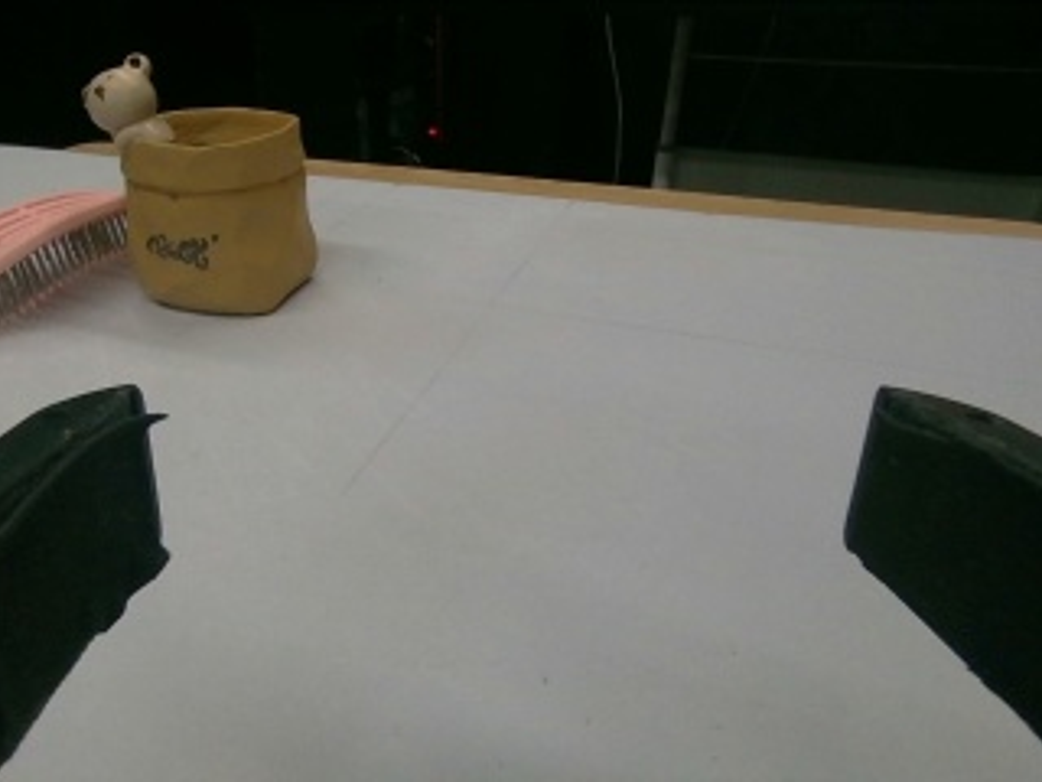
(1) check: width of the small tan holder < 2 in? Answer yes or no.
Solution: no
(2) How far from the camera would you say the brush is?
Solution: 12.4 in
(3) The brush at (x=8, y=259) from the small tan holder at (x=219, y=232), distance?
Solution: 4.1 in
